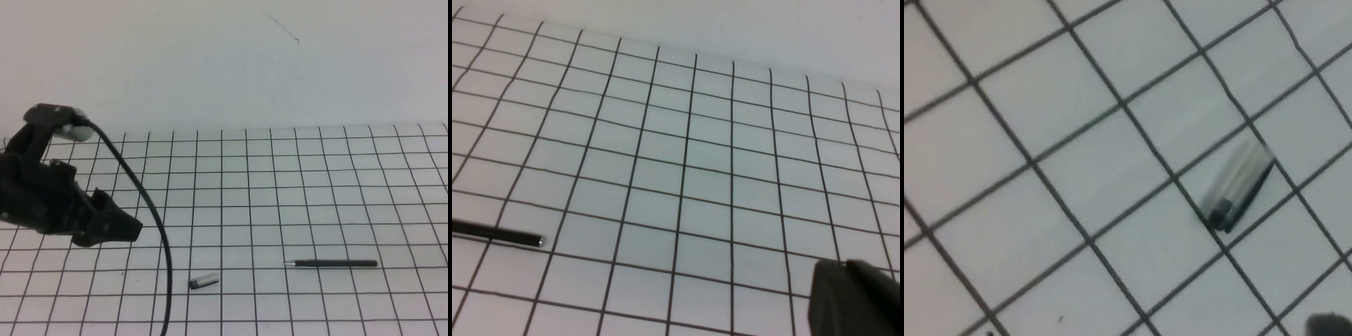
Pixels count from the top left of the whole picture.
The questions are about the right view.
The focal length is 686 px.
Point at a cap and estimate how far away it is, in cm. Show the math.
Location: (1238, 191)
Opposite edges: (1219, 172), (1255, 196)
Span in pixels = √((1255 − 1219)² + (196 − 172)²) = 43 px
Real span ≈ 2.3 cm
Depth = focal length × real span / span in pixels = 686 × 2.3 / 43 = 36.7 cm
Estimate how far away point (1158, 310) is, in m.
0.333
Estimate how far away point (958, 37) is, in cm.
32.7
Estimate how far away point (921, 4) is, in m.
0.324
